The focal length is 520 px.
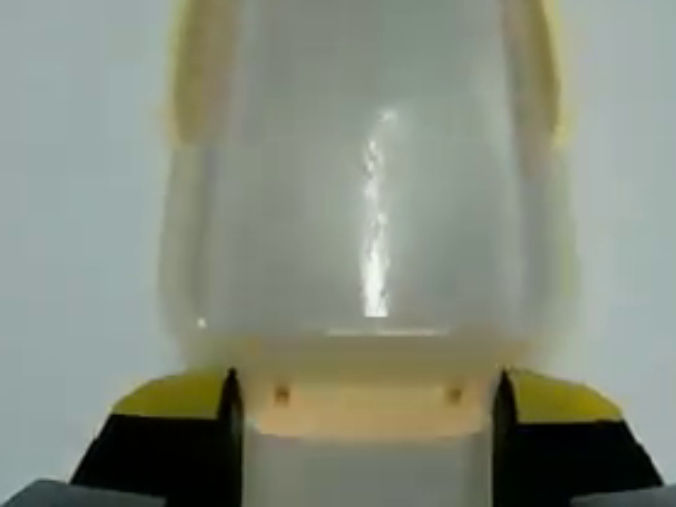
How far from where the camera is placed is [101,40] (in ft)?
0.523

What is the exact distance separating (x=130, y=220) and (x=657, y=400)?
0.164 metres

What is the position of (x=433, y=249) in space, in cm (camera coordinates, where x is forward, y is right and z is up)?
(13.2, 2.4, 0.1)

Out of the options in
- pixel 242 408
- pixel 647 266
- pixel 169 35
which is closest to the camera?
pixel 242 408

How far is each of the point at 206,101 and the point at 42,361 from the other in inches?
3.80

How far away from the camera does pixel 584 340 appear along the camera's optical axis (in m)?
0.133

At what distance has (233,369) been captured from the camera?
0.371 ft

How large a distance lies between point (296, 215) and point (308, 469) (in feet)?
0.224

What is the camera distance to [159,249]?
143mm

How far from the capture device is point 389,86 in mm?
146

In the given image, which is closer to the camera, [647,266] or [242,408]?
[242,408]

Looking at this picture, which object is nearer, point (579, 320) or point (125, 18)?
point (579, 320)

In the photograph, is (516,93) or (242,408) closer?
(242,408)

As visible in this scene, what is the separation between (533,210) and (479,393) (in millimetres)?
54

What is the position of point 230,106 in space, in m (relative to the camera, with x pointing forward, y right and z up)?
(0.148, -0.033, 0.043)

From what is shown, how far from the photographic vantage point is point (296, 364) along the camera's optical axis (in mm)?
127

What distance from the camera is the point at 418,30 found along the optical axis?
5.90 inches

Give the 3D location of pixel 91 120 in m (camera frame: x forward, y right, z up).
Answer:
(0.153, -0.082, 0.041)

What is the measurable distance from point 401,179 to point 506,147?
0.034 m

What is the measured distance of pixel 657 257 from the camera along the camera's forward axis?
13.6 cm

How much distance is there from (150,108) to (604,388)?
161 mm

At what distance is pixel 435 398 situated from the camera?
0.397 ft

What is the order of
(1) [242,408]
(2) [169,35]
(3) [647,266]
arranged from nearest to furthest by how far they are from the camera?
(1) [242,408]
(3) [647,266]
(2) [169,35]
